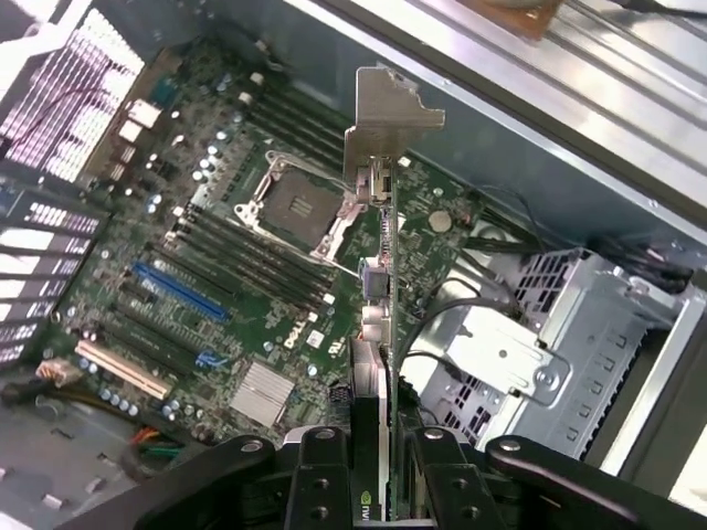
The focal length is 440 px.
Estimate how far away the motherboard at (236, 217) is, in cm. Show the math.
True span: about 32.0 cm
Edge pixels: (171, 423), (282, 74)
Span in the image = sqrt((282 - 171)^2 + (423 - 74)^2) = 366 px
Depth = focal length * true span / span in the image = 440 * 32.0 / 366 = 38.5 cm
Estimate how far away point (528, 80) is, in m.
0.421
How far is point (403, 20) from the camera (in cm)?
41.7
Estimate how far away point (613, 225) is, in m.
0.300
